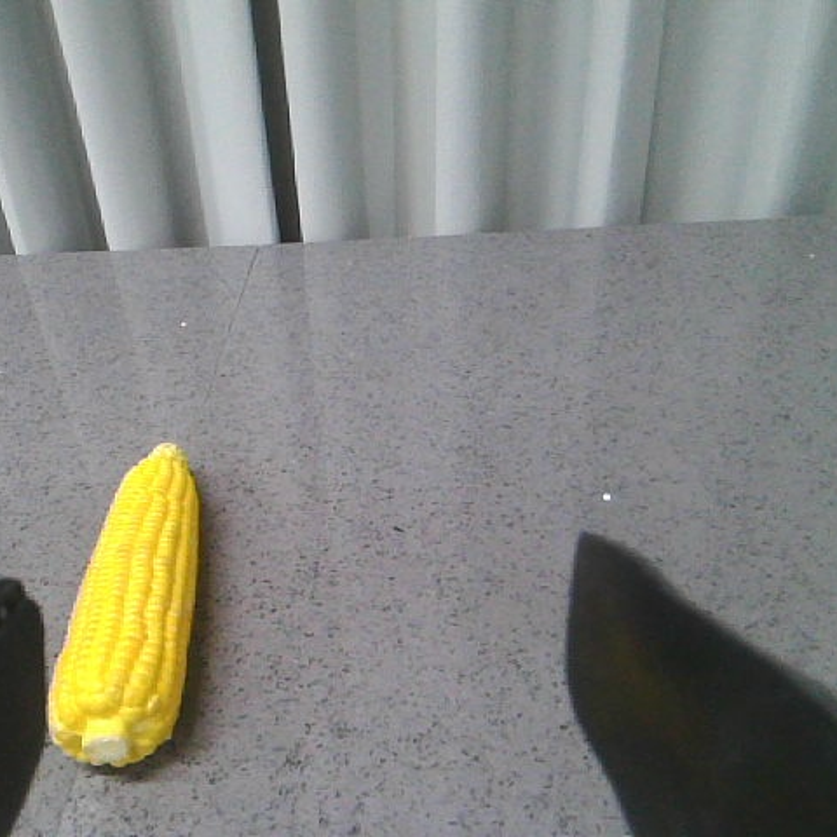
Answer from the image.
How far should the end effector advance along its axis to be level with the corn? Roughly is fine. approximately 19 cm
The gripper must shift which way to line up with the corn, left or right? left
